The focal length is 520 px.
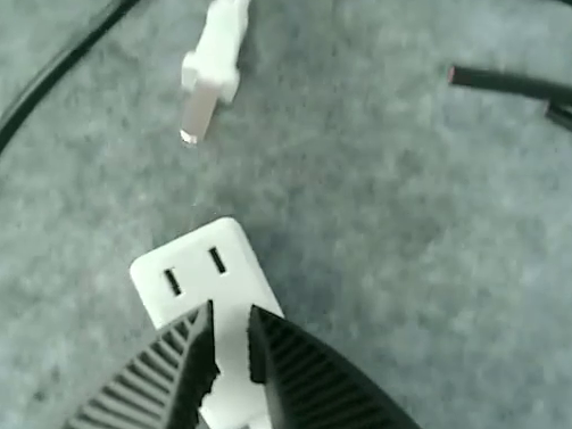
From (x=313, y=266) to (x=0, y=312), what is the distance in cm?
7.5

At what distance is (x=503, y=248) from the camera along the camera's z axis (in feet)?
0.424

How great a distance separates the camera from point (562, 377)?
128 mm

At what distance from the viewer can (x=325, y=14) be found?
0.129 meters

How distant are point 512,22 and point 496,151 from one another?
0.032 metres

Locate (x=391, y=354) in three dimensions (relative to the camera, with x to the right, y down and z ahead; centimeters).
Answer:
(2.5, 3.4, 12.5)

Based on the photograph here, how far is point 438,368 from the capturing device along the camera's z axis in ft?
0.412

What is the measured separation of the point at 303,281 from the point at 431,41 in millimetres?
67

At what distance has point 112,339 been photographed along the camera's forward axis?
120 mm

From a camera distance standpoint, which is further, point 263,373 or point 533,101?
point 533,101

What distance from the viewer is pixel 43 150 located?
0.120m

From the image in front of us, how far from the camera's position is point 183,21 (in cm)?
12.6

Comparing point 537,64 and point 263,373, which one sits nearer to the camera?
point 263,373

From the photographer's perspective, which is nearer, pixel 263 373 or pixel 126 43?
pixel 263 373

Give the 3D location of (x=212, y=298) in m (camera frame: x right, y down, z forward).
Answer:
(-0.017, 0.019, 0.115)

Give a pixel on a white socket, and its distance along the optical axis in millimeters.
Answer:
(198, 278), 114 millimeters

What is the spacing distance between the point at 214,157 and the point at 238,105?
14 millimetres

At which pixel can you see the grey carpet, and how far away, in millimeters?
(454, 300), 127 millimeters

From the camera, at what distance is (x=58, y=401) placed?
0.389 feet

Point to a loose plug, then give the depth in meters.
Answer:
[209, 73], 0.110 meters
